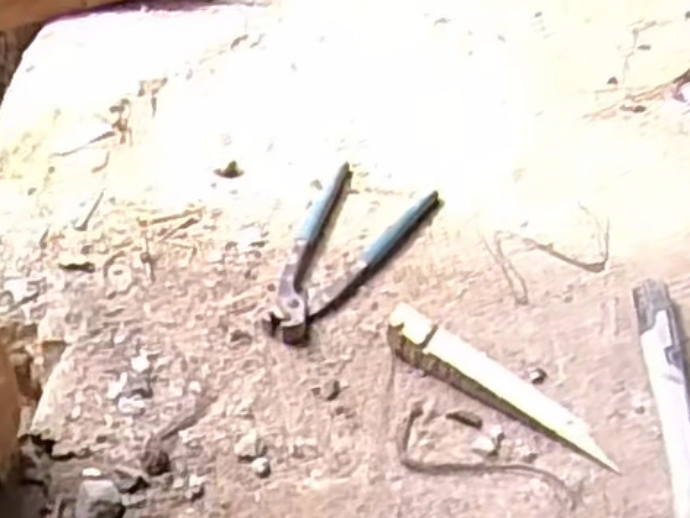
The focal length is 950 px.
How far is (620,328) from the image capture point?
0.812 metres

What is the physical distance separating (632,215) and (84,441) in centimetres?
53.7

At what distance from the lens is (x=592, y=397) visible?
30.02 inches

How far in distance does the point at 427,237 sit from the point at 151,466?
335 millimetres

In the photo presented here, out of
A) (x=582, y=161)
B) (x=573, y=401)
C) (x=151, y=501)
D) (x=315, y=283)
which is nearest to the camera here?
(x=151, y=501)

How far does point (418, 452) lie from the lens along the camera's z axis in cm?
72.1

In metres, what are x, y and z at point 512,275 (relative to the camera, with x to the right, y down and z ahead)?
(0.151, 0.015, 0.856)

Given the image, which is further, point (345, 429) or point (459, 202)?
point (459, 202)

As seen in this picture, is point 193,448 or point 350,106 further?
point 350,106

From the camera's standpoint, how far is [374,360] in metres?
0.785

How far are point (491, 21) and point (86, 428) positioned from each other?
70.9cm

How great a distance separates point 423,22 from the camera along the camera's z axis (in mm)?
1157

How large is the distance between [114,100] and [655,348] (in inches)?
23.42

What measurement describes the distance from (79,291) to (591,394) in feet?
1.455

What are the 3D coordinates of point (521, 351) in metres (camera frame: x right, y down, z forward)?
(0.147, 0.078, 0.795)

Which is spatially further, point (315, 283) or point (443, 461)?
point (315, 283)

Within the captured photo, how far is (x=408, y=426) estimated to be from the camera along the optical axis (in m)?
0.739

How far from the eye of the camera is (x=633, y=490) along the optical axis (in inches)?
27.77

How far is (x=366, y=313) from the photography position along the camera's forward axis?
0.823 metres

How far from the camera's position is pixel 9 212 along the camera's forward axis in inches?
35.64

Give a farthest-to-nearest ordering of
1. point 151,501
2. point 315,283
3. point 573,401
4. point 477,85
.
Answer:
point 477,85
point 315,283
point 573,401
point 151,501

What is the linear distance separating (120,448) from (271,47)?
0.559 metres

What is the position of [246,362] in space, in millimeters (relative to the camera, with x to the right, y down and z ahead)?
(-82, 85, 783)
